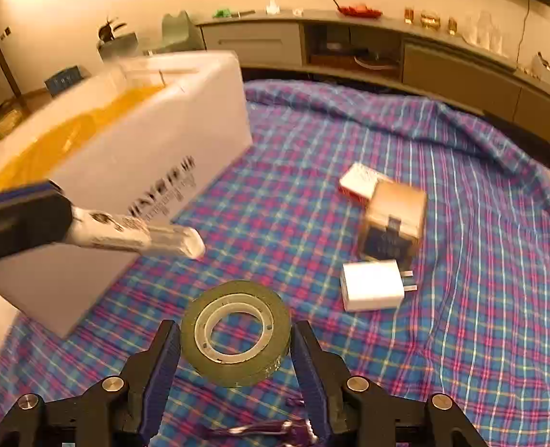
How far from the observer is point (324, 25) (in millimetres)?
1393

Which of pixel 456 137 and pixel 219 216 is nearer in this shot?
pixel 219 216

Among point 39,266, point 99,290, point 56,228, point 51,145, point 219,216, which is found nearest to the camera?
point 56,228

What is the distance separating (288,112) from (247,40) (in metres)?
1.278

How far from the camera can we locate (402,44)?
1.037m

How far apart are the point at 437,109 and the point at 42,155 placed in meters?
0.521

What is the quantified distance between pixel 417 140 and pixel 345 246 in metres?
0.204

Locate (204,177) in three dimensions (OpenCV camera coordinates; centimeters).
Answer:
(-7.2, -4.8, 29.8)

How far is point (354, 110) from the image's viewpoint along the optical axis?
0.384 m

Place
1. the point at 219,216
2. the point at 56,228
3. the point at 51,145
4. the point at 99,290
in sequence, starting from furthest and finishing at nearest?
the point at 51,145 → the point at 219,216 → the point at 99,290 → the point at 56,228

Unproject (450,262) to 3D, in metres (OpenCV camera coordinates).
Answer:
(0.141, 0.027, 0.205)

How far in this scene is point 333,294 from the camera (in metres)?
0.215

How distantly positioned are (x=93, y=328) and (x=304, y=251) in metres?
0.191

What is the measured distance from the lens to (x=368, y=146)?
1.109ft

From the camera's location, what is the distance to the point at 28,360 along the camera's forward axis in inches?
6.91

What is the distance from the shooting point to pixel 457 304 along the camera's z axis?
196mm

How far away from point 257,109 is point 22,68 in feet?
15.845

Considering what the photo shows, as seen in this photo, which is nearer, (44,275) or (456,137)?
(44,275)

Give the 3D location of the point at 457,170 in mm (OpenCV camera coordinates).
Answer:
(222, -67, 304)

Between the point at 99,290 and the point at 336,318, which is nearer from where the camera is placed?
the point at 336,318

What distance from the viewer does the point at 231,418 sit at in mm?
156

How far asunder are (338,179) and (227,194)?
0.378 feet

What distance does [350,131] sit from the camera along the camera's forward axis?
1.193 feet
